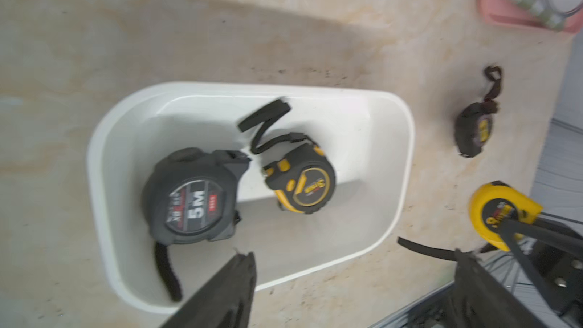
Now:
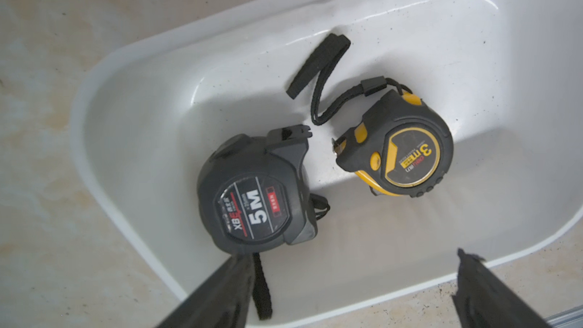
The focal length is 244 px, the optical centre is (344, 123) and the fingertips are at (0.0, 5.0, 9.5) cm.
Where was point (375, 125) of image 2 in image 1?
[296, 162]
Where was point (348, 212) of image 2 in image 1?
[254, 224]
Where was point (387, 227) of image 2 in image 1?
[282, 235]
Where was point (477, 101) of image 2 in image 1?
[351, 161]
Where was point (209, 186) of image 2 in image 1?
[168, 182]
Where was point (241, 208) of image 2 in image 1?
[186, 203]
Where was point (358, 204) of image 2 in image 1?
[263, 218]
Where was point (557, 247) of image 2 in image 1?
[379, 267]
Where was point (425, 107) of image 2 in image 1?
[325, 158]
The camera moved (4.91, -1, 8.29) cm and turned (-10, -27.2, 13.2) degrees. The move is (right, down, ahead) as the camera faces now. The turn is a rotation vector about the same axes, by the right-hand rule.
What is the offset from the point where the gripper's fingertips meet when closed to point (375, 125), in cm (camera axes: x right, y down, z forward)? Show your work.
Match in image 1: (296, 162)
Lens distortion: small
Corrected for the turn = (296, 162) rotated by (10, 27.2, -13.2) degrees = (419, 115)
Shift in x = 419 - 375 = 44 px
Pixels from centre = 419 - 344 = 75 px
Depth = (focal length × move right - pixels from centre × move ahead) / shift = (244 × 4.91 - 75 × 8.29) / 44 = (1198.04 - 621.75) / 44 = 576.29 / 44 = 13.1 cm
Right of the camera = (x - centre x) × depth / focal length = (375 - 344) × 13.1 / 244 = 1.7 cm
Down from the camera = (y - centre y) × depth / focal length = (125 - 123) × 13.1 / 244 = 0.1 cm
Offset = (right, down, depth) - fingertips = (1.7, 0.1, 13.1) - (0.0, 5.0, 9.5) = (1.7, -4.9, 3.6) cm
Between the fingers? no
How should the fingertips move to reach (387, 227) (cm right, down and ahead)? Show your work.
Match in image 1: (282, 235)
Lens distortion: small
Corrected for the turn = (282, 235) rotated by (10, 27.2, -13.2) degrees = (421, 185)
Shift in y = 185 - 227 = -42 px
Pixels from centre = 185 - 123 = 62 px
Depth = (focal length × move down - pixels from centre × move ahead) / shift = (244 × (-1) - 62 × 8.29) / (-42) = (-244 - 513.98) / (-42) = -757.98 / (-42) = 18.0 cm
Right of the camera ≈ 3.1 cm
Down from the camera ≈ 7.2 cm
Offset = (right, down, depth) - fingertips = (3.1, 7.2, 18.0) - (0.0, 5.0, 9.5) = (3.1, 2.2, 8.5) cm
Between the fingers? no
